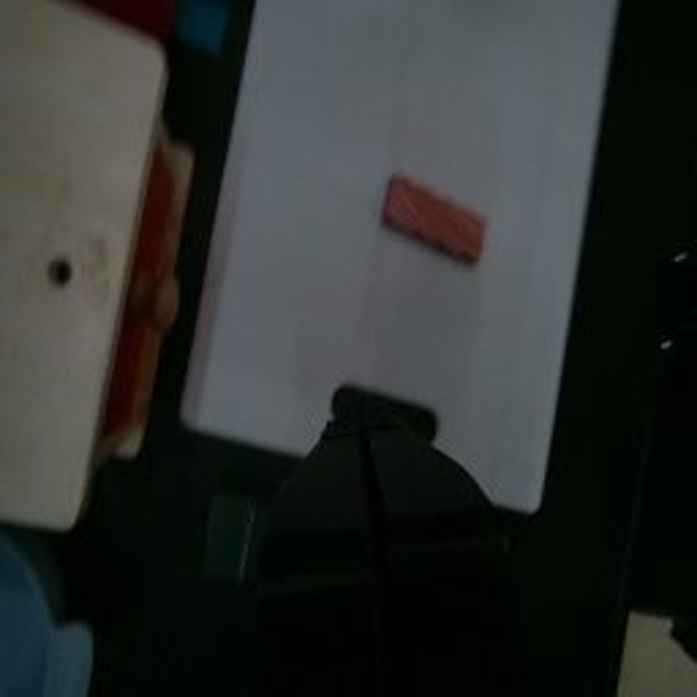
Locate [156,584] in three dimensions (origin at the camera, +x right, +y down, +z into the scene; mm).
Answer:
(-128, 116, 281)

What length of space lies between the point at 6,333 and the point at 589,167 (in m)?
0.355

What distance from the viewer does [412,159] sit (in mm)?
288

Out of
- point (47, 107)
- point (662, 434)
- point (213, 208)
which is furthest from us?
point (662, 434)

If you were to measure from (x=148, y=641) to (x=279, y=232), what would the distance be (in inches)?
8.77

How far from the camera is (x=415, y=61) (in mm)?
284

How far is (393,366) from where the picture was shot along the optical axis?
0.300 meters

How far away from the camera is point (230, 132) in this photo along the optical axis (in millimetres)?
264

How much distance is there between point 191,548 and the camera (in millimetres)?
283

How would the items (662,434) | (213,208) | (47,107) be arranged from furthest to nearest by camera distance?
(662,434), (213,208), (47,107)

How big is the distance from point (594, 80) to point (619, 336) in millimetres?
145

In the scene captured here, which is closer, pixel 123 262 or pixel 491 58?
pixel 123 262

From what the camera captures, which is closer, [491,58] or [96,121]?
[96,121]

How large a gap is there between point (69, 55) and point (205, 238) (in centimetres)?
12.4

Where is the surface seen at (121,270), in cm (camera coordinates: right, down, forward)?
(-8.3, -2.2, 15.4)

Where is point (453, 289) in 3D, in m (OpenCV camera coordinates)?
(0.073, -0.033, 0.303)

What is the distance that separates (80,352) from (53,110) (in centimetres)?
6.3

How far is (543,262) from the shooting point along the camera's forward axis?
1.030ft

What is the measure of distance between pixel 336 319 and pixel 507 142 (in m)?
0.154

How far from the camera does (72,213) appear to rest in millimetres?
149

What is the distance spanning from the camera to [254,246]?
0.899 ft

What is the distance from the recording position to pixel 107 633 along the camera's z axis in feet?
0.906
